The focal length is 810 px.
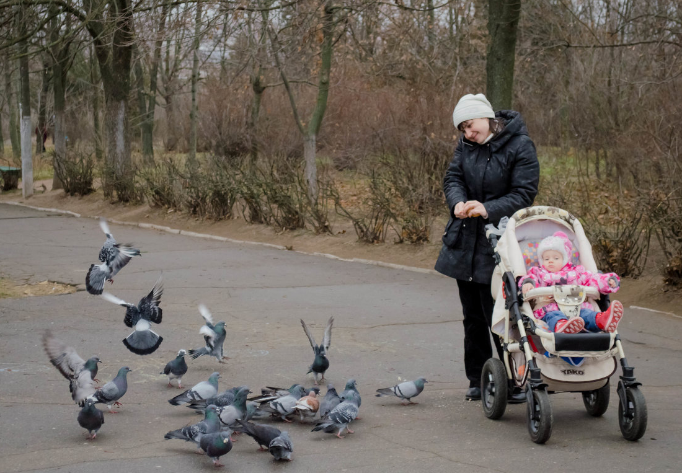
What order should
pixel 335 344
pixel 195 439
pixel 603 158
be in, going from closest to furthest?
1. pixel 195 439
2. pixel 335 344
3. pixel 603 158

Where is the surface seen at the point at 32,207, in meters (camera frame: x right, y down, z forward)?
(-8.29, -0.77, 21.74)

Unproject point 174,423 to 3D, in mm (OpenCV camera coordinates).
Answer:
(-1085, 1216, 5256)

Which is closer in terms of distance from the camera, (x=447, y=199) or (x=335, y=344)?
(x=447, y=199)

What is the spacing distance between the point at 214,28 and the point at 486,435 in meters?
11.4

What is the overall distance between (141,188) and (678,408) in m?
16.1

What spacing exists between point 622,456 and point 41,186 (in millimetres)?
24734

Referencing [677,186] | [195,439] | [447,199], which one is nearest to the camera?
[195,439]

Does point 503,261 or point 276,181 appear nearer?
point 503,261

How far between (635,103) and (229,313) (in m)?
13.0

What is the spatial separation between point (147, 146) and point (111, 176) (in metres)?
16.1

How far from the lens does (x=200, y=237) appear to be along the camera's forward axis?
16005 millimetres

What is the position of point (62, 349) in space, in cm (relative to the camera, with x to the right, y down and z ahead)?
(-194, 79, 564)

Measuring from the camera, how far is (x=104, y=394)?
5225 millimetres

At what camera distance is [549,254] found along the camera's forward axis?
200 inches

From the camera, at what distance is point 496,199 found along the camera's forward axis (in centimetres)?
540

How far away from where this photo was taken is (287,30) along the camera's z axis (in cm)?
1651

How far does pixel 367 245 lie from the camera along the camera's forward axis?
13.9 m

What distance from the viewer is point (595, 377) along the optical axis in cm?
477

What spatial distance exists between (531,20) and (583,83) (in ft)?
14.3

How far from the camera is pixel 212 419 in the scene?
4598 mm

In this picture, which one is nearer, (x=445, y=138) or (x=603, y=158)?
(x=445, y=138)

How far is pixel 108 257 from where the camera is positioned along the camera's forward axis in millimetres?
7312
